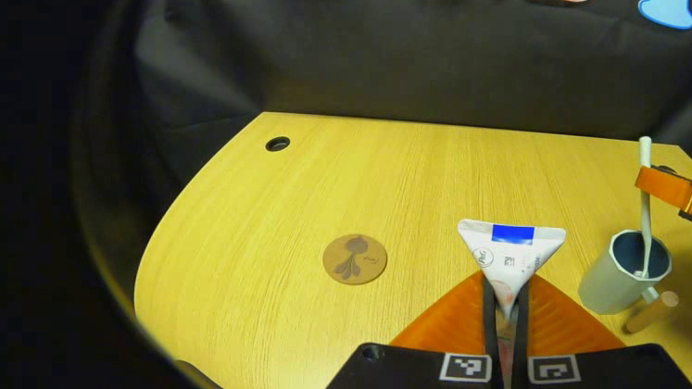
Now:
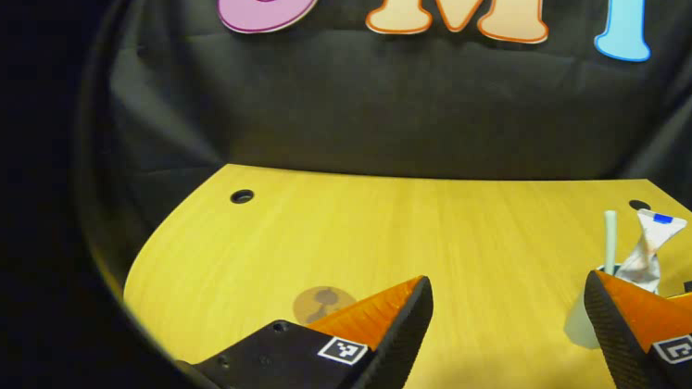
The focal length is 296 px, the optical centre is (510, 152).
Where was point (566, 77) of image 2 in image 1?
[608, 36]
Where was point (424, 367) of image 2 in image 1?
hidden
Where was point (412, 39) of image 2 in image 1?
out of view
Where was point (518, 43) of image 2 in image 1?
[561, 0]
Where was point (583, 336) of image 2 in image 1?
[596, 299]
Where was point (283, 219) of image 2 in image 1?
[317, 166]
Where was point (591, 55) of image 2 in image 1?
[634, 18]
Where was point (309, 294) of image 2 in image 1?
[340, 243]
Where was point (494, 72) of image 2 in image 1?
[535, 28]
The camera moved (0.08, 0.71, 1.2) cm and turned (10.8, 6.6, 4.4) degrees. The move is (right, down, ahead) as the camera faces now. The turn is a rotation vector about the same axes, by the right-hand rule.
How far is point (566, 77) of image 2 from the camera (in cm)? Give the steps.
In image 1: (608, 36)
Lens distortion: too large to triangulate
Estimated depth ≈ 63.4 cm
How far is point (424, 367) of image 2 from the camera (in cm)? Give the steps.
In image 1: hidden, so can't triangulate
Estimated depth ≈ 21.1 cm
